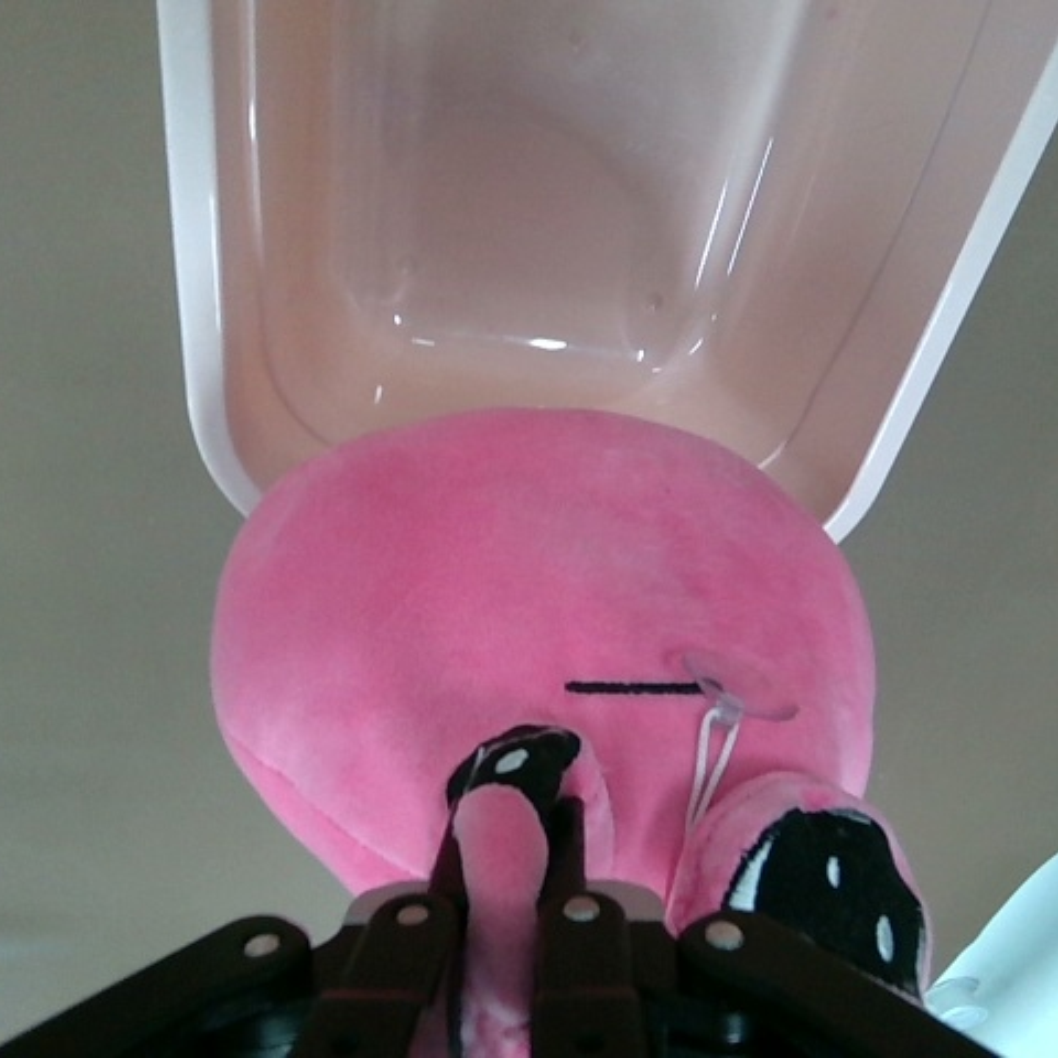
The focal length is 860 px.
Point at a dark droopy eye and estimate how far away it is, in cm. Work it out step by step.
Position in the image: (816, 871)
Opposite edges: (758, 842), (927, 924)
Span in pixels = √((927 - 758)² + (924 - 842)²) = 188 px
Real span ≈ 3.2 cm
Distance = focal length · real span / span in pixels = 860 · 3.2 / 188 = 14.6 cm
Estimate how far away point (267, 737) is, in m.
0.201
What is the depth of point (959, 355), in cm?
44.5
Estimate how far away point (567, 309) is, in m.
0.401
